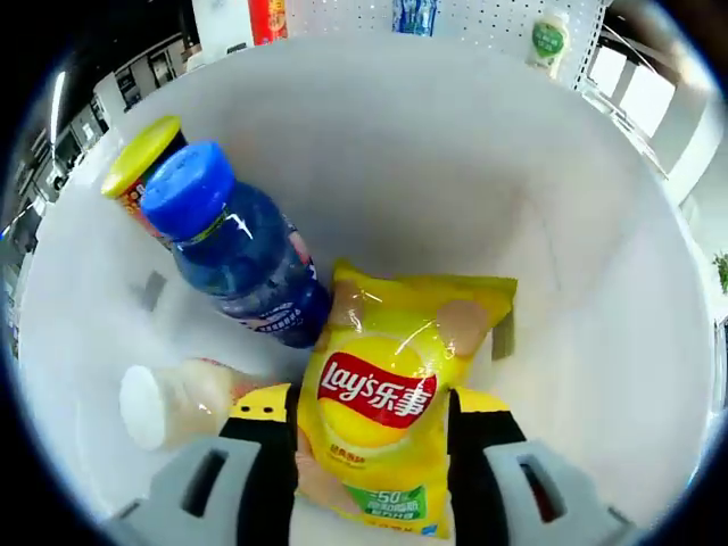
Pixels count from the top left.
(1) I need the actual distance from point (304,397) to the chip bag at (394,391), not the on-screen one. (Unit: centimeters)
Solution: roughly 6.1 centimeters
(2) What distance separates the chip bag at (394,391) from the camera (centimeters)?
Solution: Roughly 10.7 centimeters.
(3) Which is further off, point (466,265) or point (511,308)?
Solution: Probably point (466,265).
